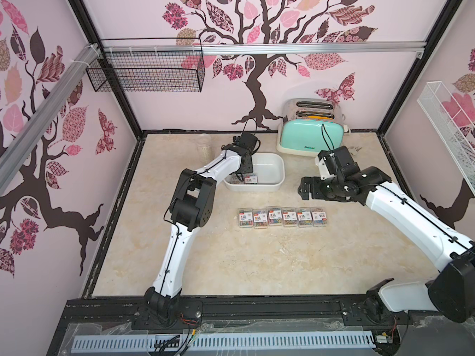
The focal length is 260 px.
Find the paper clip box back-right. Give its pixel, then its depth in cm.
(290, 214), 93.2 cm
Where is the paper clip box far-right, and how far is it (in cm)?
(274, 214), 93.5 cm
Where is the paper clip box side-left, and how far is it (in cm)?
(261, 215), 93.0 cm
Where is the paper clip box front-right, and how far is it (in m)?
(319, 219), 0.928 m
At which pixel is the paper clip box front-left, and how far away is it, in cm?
(245, 215), 93.0 cm
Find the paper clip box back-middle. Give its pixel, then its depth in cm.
(305, 214), 93.2 cm
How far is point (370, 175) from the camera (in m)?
0.57
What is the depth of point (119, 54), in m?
0.93
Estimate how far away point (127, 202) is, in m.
1.00
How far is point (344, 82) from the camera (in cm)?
108.6
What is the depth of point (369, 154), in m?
1.16
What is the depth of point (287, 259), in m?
0.85
